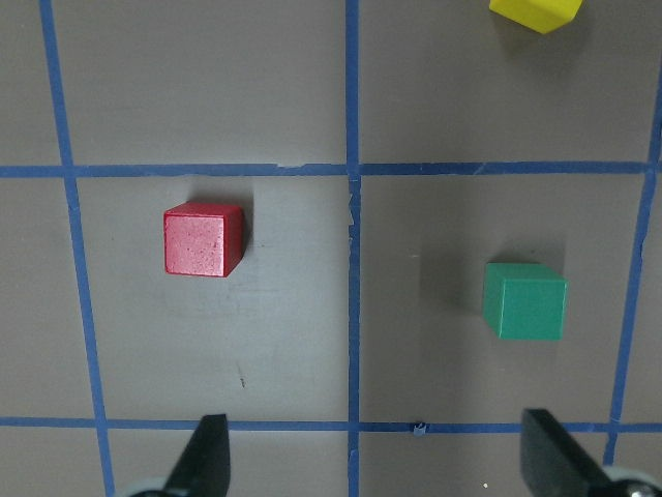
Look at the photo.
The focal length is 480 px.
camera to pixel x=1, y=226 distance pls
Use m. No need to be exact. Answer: Seen from the camera, pixel x=1, y=226 lies at a depth of 0.41 meters.
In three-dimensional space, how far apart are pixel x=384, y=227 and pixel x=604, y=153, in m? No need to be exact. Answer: The distance of pixel x=384, y=227 from pixel x=604, y=153 is about 0.19 meters.
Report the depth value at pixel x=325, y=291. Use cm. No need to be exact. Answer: The camera is separated from pixel x=325, y=291 by 42 centimeters.
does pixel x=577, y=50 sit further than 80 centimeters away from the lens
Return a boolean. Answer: false
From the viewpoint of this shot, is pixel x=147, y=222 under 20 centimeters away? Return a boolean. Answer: false
